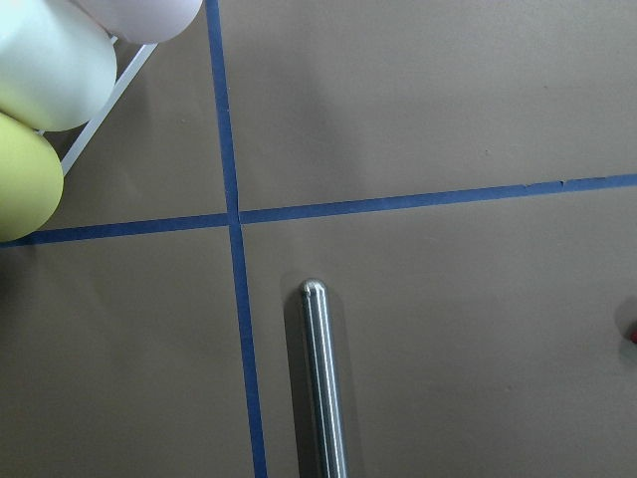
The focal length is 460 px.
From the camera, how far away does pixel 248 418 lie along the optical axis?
0.364m

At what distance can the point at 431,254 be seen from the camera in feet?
1.214

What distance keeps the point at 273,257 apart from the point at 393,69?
0.176m

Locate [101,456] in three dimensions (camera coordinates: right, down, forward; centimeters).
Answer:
(-16.9, 16.7, 35.8)

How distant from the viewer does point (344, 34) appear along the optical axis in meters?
0.363

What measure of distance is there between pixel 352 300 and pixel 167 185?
0.557 ft

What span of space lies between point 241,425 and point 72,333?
0.489 feet

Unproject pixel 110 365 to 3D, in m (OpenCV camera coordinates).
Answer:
(-0.161, 0.096, 0.358)

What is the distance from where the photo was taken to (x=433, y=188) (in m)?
0.369

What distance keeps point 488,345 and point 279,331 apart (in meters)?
0.169

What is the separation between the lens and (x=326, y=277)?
14.40 inches

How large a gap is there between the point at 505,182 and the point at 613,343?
160 mm

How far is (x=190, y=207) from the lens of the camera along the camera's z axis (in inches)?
14.15

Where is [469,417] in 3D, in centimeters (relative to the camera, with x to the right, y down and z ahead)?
(12.1, 14.2, 37.4)

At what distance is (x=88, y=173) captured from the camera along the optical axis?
1.164ft

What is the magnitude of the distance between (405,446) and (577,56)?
34.4 cm

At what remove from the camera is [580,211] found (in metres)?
0.376

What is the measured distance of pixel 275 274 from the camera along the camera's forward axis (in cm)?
36.3
